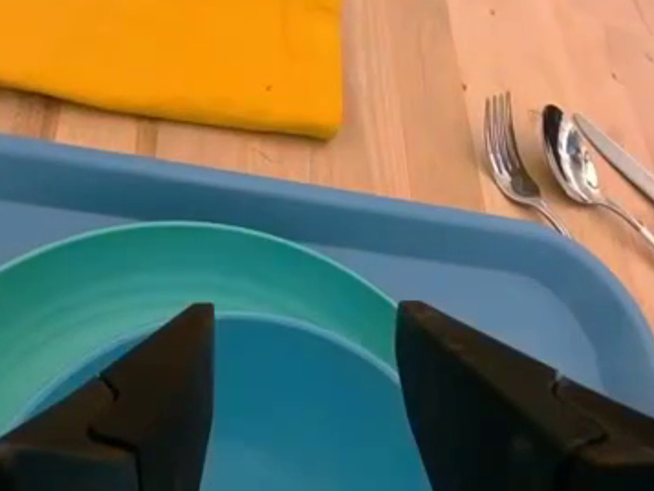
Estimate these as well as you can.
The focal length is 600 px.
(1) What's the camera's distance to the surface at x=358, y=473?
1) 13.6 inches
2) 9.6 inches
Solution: 2) 9.6 inches
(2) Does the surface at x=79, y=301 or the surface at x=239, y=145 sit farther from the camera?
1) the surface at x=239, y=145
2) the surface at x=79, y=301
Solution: 1) the surface at x=239, y=145
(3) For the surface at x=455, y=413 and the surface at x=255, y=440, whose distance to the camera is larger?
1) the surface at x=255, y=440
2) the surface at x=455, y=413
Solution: 1) the surface at x=255, y=440
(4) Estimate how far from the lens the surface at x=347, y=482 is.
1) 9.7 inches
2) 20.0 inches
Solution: 1) 9.7 inches
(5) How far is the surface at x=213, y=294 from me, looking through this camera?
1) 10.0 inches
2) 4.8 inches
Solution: 1) 10.0 inches
